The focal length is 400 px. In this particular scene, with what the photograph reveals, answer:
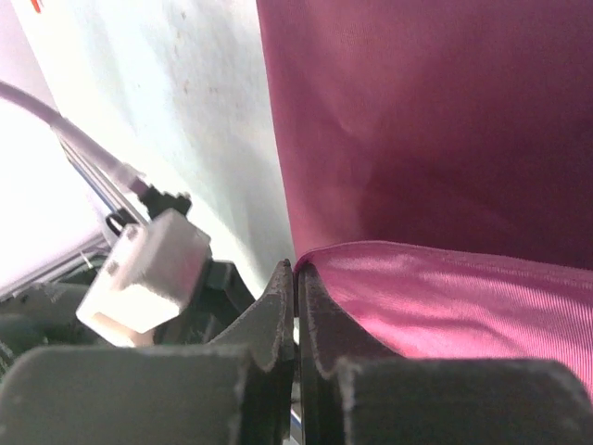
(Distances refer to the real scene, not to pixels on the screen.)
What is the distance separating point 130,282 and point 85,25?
0.248 meters

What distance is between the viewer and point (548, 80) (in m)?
0.091

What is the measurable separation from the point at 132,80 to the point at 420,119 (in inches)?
9.65

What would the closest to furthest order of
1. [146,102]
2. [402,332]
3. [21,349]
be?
[402,332] → [21,349] → [146,102]

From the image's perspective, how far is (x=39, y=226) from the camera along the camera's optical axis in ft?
2.343

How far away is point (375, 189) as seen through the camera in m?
0.142

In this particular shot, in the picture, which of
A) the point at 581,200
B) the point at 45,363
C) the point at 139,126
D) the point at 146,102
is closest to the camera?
the point at 45,363

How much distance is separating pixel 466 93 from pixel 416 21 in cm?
2.3

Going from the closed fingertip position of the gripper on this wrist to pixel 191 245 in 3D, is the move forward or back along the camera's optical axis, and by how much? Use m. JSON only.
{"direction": "forward", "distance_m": 0.027}

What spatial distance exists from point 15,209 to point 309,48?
0.712 meters

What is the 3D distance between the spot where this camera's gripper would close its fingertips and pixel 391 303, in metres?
0.040

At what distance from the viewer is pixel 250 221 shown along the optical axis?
0.262m

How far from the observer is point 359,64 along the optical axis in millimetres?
122

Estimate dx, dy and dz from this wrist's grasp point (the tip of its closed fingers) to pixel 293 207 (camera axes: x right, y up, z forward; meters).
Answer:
(-0.002, 0.024, 0.027)

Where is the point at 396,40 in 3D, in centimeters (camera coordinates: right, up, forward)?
(2.8, 5.1, 11.0)

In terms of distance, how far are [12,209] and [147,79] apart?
543mm

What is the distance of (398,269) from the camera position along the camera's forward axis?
0.467 ft

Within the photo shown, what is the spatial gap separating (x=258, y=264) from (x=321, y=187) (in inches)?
5.66

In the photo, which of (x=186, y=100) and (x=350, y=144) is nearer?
(x=350, y=144)

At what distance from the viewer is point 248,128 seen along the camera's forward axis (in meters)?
0.207

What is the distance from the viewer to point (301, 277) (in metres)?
0.126

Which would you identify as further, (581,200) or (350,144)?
(350,144)

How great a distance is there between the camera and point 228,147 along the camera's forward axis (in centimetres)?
23.4

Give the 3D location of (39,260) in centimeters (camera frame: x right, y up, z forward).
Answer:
(-48.6, -7.3, 75.6)

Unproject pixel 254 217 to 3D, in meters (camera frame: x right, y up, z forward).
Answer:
(-0.027, 0.003, 0.257)

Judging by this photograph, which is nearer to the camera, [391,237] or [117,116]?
[391,237]

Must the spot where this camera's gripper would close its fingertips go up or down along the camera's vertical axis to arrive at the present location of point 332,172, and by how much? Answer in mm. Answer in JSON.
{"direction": "up", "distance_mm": 36}
